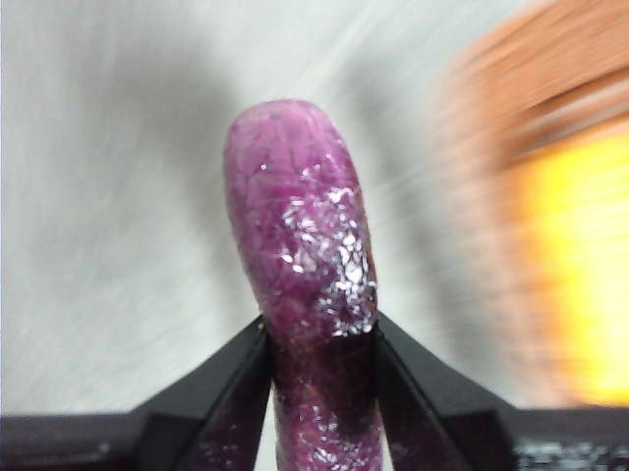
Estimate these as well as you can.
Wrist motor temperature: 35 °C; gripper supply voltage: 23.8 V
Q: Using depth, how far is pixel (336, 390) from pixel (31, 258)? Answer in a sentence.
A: Going straight from pixel (336, 390) to pixel (31, 258) covers 0.25 m.
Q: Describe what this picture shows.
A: A dark gripper holds a glossy purple eggplant-like object above a pale grey surface, with a blurry orange and yellow object at the right.
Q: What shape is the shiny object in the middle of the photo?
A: Long and rounded, like a sausage
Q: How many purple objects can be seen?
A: Just one
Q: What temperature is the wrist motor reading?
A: The wrist motor is reading 35 °C.
